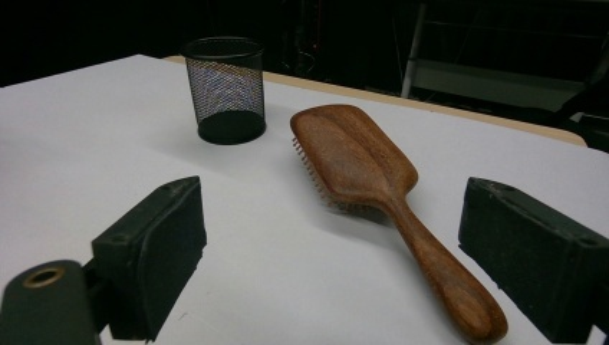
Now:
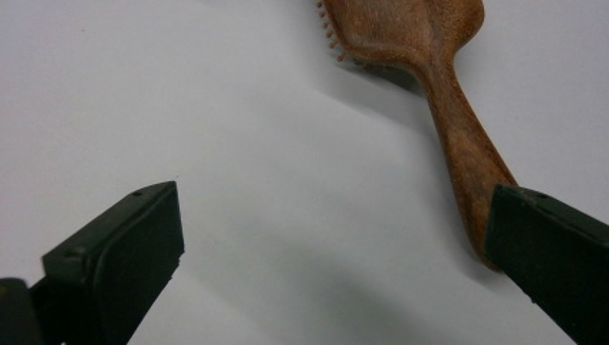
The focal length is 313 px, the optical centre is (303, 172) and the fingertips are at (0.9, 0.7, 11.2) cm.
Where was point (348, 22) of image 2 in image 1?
[333, 179]
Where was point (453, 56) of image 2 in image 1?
[404, 196]
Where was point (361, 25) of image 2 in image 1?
[342, 180]
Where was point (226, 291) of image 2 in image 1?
out of view
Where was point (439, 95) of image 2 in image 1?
[401, 219]
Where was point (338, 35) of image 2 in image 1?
[327, 187]
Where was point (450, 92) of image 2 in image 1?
[408, 216]
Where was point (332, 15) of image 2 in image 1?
[322, 176]
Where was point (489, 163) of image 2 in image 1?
[446, 258]
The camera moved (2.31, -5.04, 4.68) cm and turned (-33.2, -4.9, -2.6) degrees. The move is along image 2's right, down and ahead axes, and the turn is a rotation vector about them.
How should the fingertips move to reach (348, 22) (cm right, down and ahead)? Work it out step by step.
Same point in image 1: (333, 179)
Lens distortion: small
Corrected for the turn = (333, 179) rotated by (33.2, 4.9, 2.6) degrees = (373, -22)
Disparity in y = -22 − 22 = -44 px
Pixels from centre = -22 − 172 = -194 px
Depth = (focal length × move down − pixels from centre × move ahead) ÷ disparity = (313 × (-5.04) − (-194) × 4.68) ÷ (-44) = (-1577.52 − (-907.92)) ÷ (-44) = -669.6 ÷ (-44) = 15.2 cm
Right of the camera = (x − centre x) × depth ÷ focal length = (348 − 303) × 15.2 ÷ 313 = 2.2 cm
Down from the camera = (y − centre y) × depth ÷ focal length = (22 − 172) × 15.2 ÷ 313 = -7.3 cm
From the fingertips = (right, down, depth) − fingertips = (2.2, -7.3, 15.2) − (0.9, 0.7, 11.2) = (1.3, -8.0, 4.0) cm
Would the fingertips close on that exact spot? no
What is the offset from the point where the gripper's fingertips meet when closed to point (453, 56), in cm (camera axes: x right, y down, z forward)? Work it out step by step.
Same point in image 1: (404, 196)
Lens distortion: small
Corrected for the turn = (404, 196) rotated by (33.2, 4.9, 2.6) degrees = (455, 4)
Disparity in y = 4 − 56 = -52 px
Pixels from centre = 4 − 172 = -168 px
Depth = (focal length × move down − pixels from centre × move ahead) ÷ disparity = (313 × (-5.04) − (-168) × 4.68) ÷ (-52) = (-1577.52 − (-786.24)) ÷ (-52) = -791.28 ÷ (-52) = 15.2 cm
Right of the camera = (x − centre x) × depth ÷ focal length = (453 − 303) × 15.2 ÷ 313 = 7.3 cm
Down from the camera = (y − centre y) × depth ÷ focal length = (56 − 172) × 15.2 ÷ 313 = -5.6 cm
From the fingertips = (right, down, depth) − fingertips = (7.3, -5.6, 15.2) − (0.9, 0.7, 11.2) = (6.4, -6.3, 4.0) cm
Would the fingertips close on that exact spot? no
